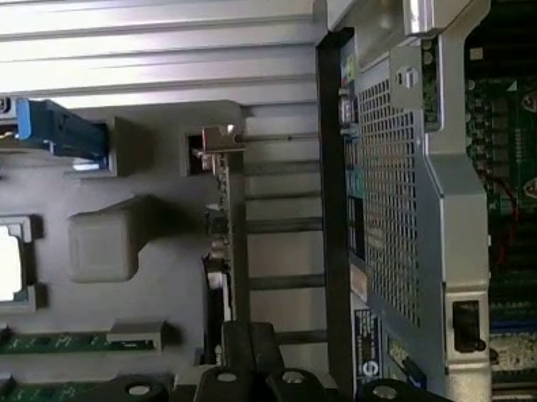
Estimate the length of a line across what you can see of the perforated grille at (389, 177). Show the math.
Real size ~ 10.9 cm
Edge pixels: (385, 82), (395, 306)
Apparent size = sqrt((395 - 385)**2 + (306 - 82)**2) = 224 px
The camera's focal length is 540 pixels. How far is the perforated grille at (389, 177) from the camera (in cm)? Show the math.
Depth = focal length * real size / apparent size = 540 * 10.9 / 224 = 26.3 cm
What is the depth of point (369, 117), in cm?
28.7
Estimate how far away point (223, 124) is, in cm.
36.2
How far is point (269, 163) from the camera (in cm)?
36.9
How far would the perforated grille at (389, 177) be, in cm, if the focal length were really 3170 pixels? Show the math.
Depth = focal length * real size / apparent size = 3170 * 10.9 / 224 = 154.3 cm
